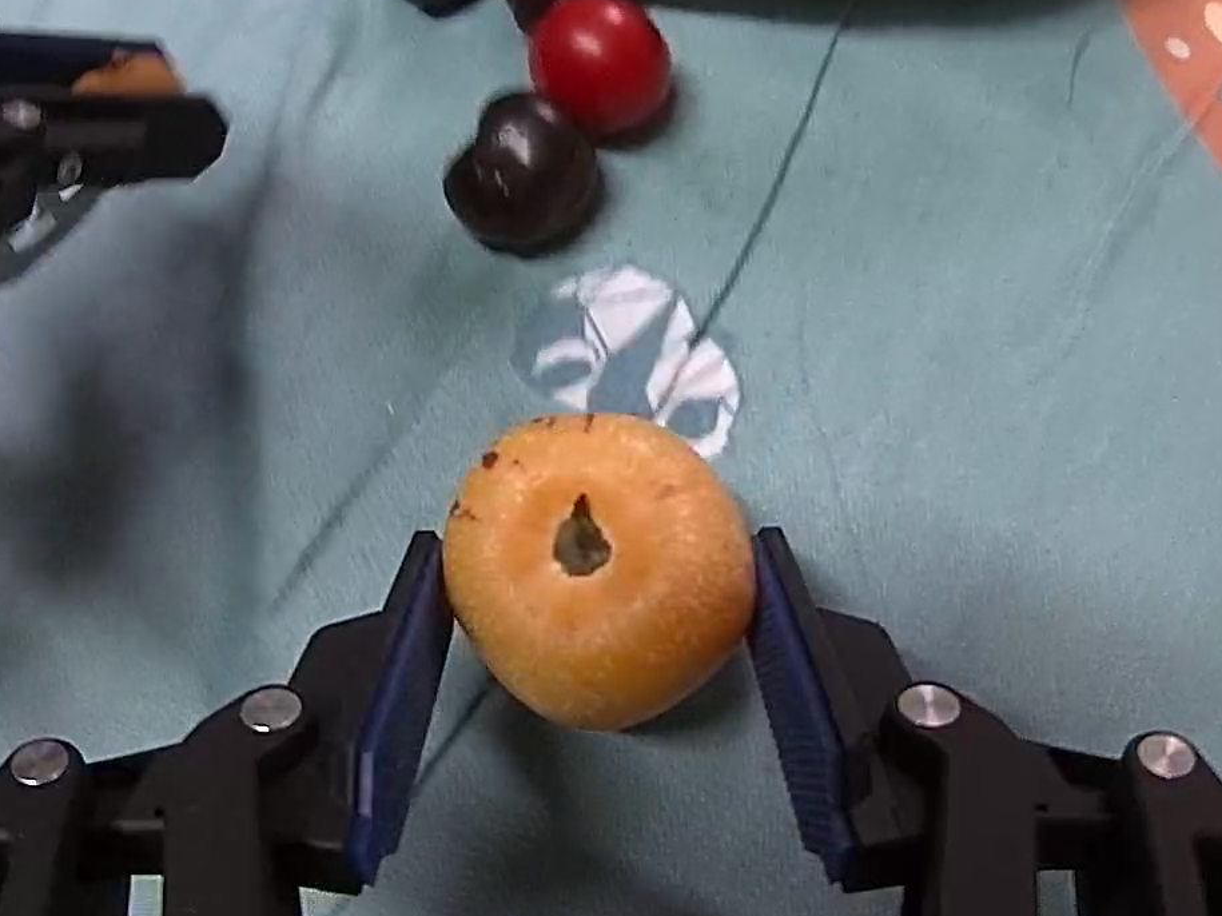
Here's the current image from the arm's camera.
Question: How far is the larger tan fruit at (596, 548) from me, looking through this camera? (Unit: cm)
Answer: 10.6

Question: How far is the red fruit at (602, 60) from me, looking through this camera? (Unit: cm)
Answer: 16.3

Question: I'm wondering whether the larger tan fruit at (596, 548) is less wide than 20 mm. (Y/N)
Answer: N.

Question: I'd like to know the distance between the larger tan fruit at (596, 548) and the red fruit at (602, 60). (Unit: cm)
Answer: 10.3

